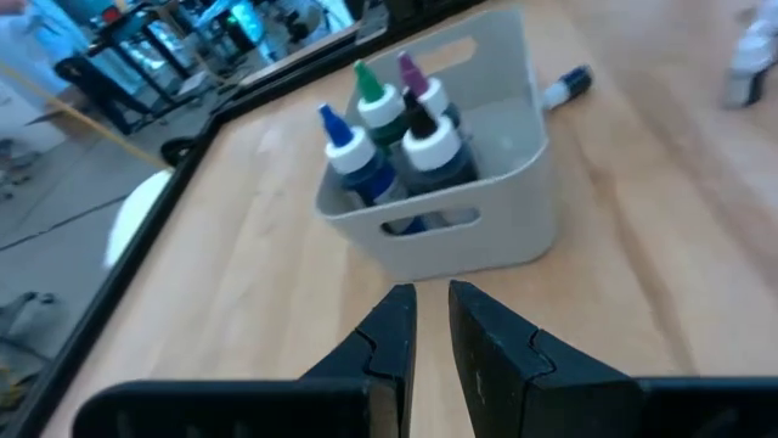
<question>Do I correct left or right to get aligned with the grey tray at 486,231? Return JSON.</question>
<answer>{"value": "right"}</answer>
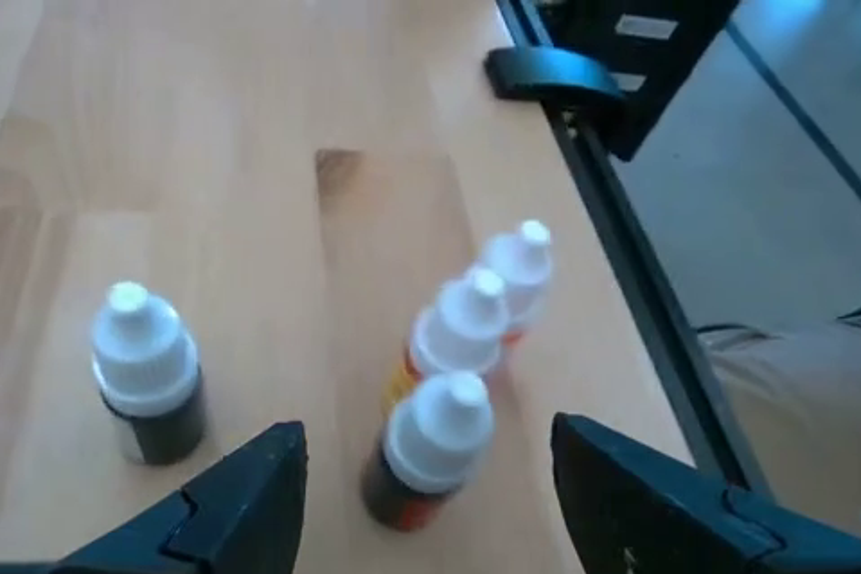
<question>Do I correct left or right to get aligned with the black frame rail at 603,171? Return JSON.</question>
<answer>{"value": "right"}</answer>
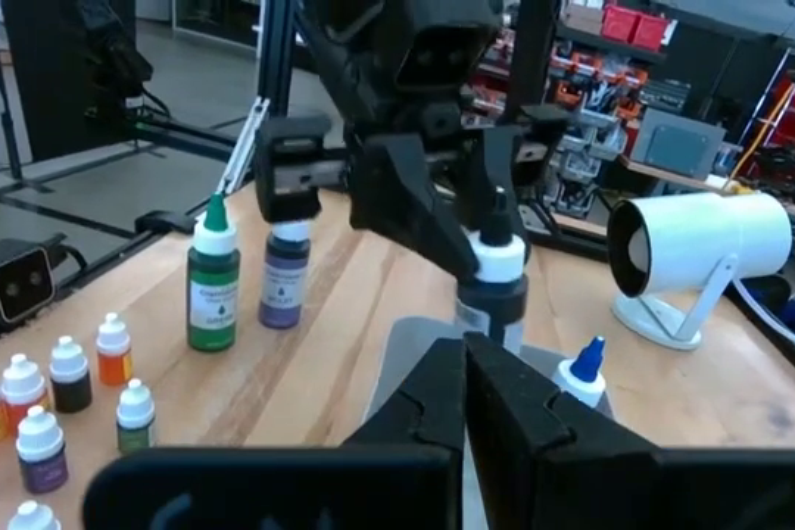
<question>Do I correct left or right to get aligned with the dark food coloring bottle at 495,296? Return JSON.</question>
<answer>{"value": "right"}</answer>
